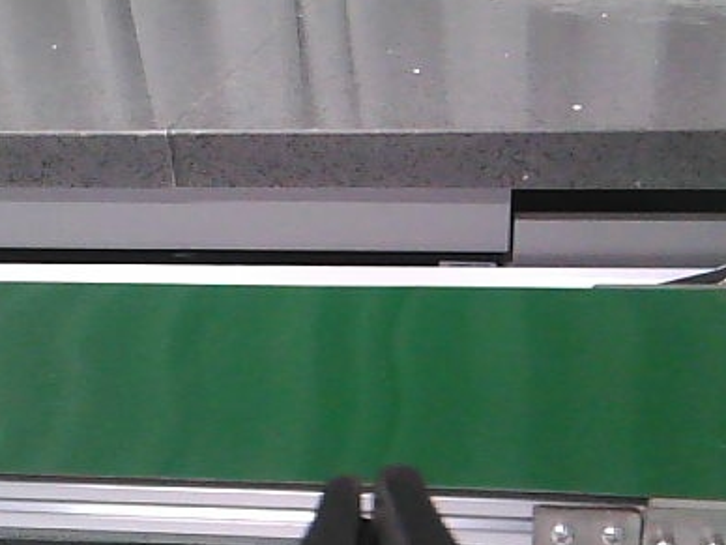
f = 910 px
Who is nearer to the camera, the dark green conveyor belt at pixel (279, 379) or the surface at (551, 448)? Answer in a sentence. -> The surface at (551, 448) is the nearer one.
The surface at (12, 238) and the dark green conveyor belt at pixel (279, 379): distance? Tell me briefly. -> About 36.0 cm apart.
distance from camera to the surface at (12, 238)? Answer in a sentence. -> It's 64.8 cm away.
